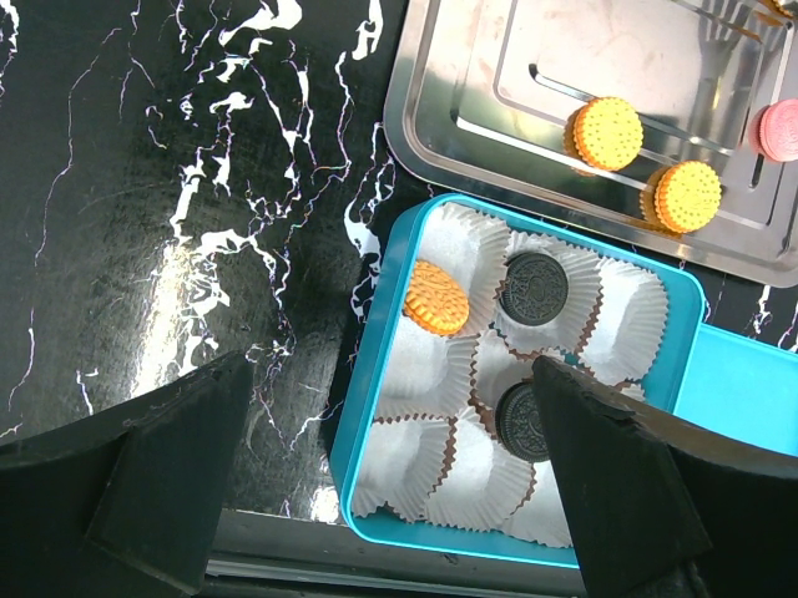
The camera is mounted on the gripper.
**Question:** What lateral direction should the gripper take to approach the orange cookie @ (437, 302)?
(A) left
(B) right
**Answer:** (B)

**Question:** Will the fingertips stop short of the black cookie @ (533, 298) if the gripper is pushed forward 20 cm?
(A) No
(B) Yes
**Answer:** (A)

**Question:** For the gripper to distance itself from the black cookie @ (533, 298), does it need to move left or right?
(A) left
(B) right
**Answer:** (A)

